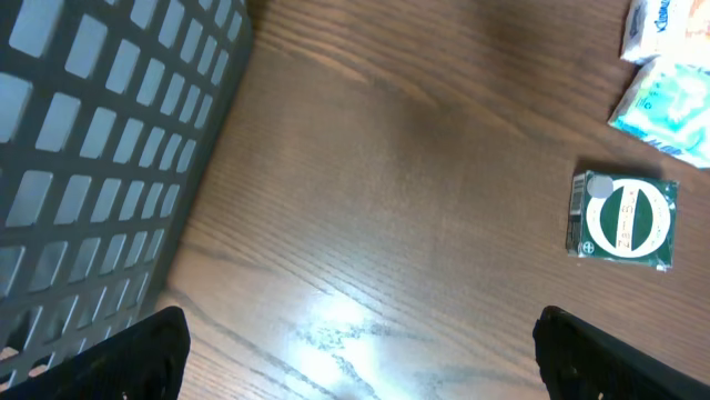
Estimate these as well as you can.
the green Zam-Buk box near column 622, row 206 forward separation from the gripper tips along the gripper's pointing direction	16 cm
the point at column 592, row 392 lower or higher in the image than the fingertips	Lower
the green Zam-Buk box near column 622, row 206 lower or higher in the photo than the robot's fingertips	Higher
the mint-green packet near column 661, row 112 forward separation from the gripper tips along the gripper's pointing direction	18 cm
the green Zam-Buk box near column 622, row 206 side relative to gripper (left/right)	Right
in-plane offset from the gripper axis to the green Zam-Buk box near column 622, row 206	Right 19 cm / down 4 cm
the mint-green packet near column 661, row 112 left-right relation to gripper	Right
